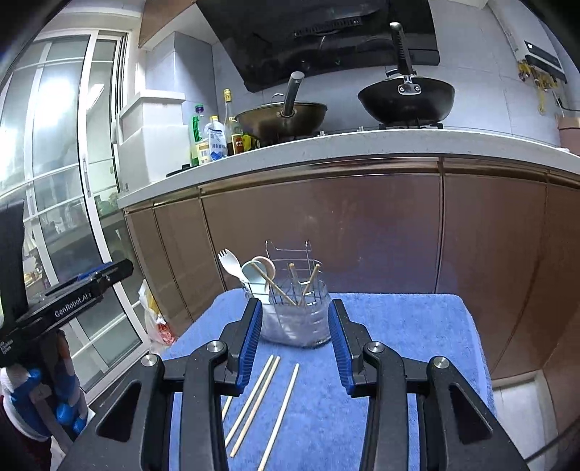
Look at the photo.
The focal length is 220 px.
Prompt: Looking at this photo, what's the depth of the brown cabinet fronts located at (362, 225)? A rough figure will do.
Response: Approx. 43 centimeters

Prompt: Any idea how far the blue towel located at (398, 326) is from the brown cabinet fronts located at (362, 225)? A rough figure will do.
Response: Approx. 21 centimeters

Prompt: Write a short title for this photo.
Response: Gripper Facing a Utensil Holder in a Kitchen

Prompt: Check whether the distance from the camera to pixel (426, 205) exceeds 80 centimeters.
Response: Nope

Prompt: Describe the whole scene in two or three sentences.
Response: A black gripper reaches toward a blue cloth holding a clear utensil container and several loose chopsticks. Behind it, a curved kitchen counter with glossy brown cabinets holds two pans and a group of bottles. Another black device and a gloved hand are visible on the left, near tall glass doors.

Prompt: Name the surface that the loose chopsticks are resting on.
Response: They are lying on a blue cloth.

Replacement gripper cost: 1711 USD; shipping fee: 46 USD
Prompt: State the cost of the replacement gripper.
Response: 1711 USD

